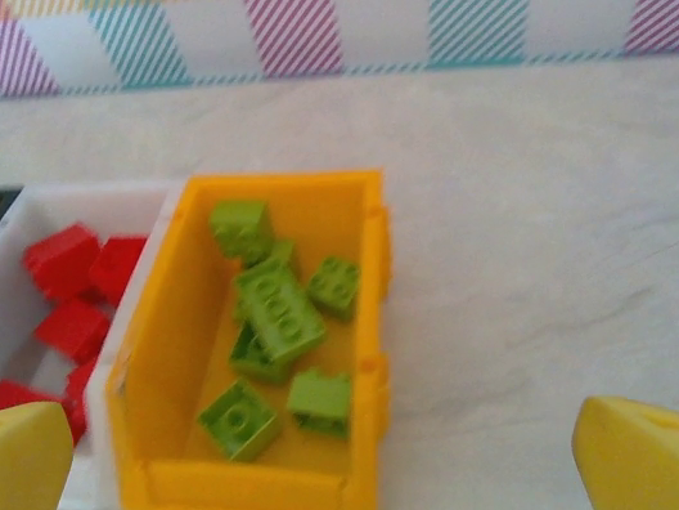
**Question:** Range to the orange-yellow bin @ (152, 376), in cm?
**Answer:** around 24.3 cm

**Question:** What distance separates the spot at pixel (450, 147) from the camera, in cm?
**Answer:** around 40.9 cm

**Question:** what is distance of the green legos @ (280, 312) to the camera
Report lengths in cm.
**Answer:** around 28.1 cm

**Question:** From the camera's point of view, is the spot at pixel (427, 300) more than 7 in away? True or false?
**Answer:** true

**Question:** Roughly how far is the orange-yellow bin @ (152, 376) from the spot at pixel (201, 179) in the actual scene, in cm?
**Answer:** around 12.0 cm

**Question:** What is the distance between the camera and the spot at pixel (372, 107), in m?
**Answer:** around 0.457 m

